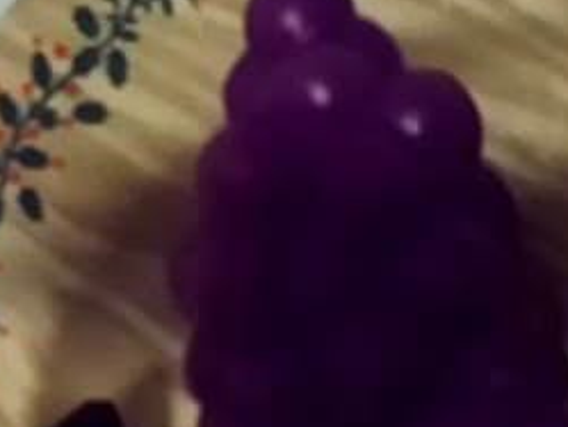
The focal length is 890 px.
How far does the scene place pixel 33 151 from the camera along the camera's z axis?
0.620 feet

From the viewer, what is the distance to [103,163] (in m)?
0.186

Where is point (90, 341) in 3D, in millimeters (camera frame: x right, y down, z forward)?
(-43, 28, 193)

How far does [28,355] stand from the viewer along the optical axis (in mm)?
195

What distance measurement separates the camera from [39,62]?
18.6 centimetres

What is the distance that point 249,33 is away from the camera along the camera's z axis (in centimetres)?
17.2

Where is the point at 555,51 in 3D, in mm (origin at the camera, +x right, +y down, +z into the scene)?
(52, -31, 162)

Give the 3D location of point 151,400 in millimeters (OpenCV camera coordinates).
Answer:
(-30, 41, 191)

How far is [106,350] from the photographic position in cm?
19.2

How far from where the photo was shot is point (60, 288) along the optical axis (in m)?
0.192

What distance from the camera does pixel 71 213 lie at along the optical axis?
0.621 feet

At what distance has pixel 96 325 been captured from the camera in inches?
7.55
